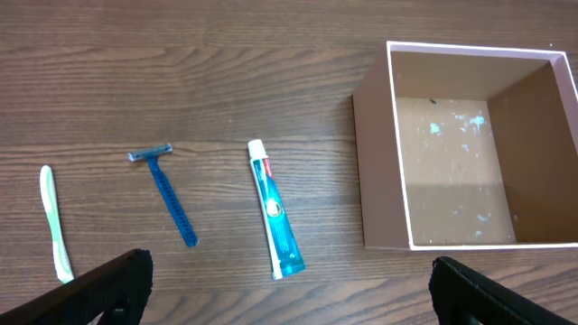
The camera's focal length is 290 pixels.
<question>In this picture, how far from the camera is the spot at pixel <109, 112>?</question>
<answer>32.5 centimetres.</answer>
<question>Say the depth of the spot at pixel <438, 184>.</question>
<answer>34.3 centimetres.</answer>
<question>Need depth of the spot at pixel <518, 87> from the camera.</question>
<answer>33.3 centimetres.</answer>
